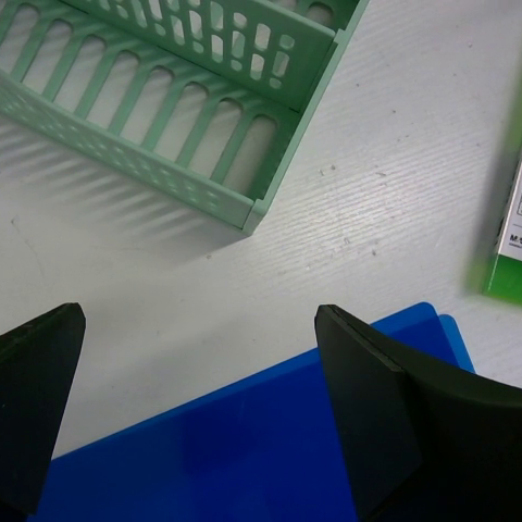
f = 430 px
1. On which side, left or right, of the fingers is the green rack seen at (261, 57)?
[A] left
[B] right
B
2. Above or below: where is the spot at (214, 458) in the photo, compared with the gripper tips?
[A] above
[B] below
B
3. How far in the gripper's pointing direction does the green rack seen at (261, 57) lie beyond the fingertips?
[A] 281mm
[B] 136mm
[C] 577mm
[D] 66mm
B
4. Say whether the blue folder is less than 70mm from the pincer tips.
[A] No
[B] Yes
A
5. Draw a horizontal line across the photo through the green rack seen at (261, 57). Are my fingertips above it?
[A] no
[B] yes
A
